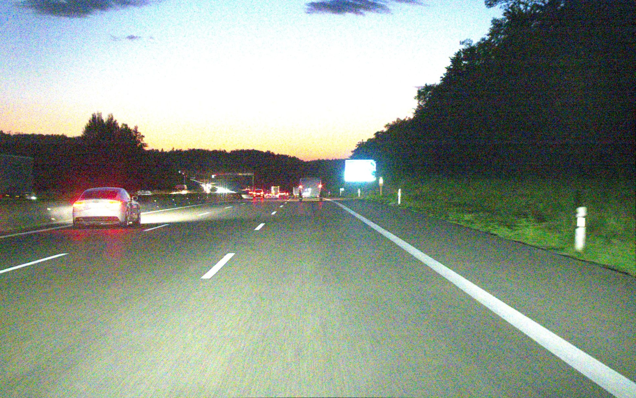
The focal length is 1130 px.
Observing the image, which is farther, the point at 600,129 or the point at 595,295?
the point at 600,129

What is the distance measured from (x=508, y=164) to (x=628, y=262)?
48073 millimetres

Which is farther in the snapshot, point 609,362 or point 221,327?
point 221,327

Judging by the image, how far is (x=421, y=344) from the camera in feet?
34.9

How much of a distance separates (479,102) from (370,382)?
225 ft

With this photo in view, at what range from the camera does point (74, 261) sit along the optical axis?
21.4 metres

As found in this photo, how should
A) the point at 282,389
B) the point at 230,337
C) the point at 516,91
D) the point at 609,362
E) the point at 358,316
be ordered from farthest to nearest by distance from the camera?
the point at 516,91
the point at 358,316
the point at 230,337
the point at 609,362
the point at 282,389

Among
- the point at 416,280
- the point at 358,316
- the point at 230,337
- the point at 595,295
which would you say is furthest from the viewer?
the point at 416,280

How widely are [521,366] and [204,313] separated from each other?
15.3 feet

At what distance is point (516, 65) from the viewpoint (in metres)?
71.4

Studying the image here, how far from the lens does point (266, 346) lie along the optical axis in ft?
34.4

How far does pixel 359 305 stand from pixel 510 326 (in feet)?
7.91

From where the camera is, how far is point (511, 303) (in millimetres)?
14494

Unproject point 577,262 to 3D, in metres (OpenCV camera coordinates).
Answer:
(5.04, 1.28, 21.89)

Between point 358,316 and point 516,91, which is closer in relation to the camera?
point 358,316

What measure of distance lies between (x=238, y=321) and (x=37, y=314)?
7.86 ft

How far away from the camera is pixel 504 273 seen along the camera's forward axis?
19178mm

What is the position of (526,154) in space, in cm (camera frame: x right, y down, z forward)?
(1325, -254, 7122)

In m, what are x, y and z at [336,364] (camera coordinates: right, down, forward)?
(0.18, 1.42, 9.58)

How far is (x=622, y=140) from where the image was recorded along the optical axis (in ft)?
161

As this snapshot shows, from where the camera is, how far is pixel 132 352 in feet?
33.3

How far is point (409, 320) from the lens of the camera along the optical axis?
12442 millimetres

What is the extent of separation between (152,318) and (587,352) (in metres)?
4.78
